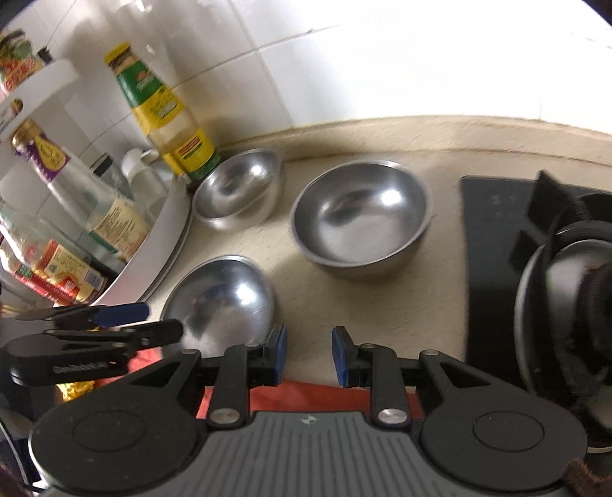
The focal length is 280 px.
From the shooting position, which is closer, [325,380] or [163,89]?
[325,380]

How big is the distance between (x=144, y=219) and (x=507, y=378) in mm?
416

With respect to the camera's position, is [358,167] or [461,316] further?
[358,167]

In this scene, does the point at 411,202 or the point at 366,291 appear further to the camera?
the point at 366,291

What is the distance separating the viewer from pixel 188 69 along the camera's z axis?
0.293 metres

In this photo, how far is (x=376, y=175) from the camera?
0.238m

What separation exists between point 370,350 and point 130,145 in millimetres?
566

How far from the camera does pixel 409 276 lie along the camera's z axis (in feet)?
0.779

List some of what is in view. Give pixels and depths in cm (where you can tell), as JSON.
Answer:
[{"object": "red cloth", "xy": [306, 393], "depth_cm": 20.6}, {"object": "wide shallow bowl", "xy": [222, 301]}, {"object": "deeper bowl", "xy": [359, 213], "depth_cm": 25.2}, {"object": "black gas stove", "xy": [536, 249]}]

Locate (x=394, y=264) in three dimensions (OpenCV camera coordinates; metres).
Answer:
(0.062, 0.000, 0.198)

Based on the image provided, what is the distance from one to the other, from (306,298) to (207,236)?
0.598 feet

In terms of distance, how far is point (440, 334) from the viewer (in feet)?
0.659

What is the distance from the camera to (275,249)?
307 mm

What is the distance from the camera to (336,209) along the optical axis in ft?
0.843

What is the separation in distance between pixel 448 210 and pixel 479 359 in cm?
15.0

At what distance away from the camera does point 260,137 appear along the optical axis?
38.0 centimetres

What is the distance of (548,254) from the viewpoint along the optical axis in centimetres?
14.0

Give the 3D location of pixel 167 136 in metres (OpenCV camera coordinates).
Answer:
(-0.179, -0.164, 0.307)
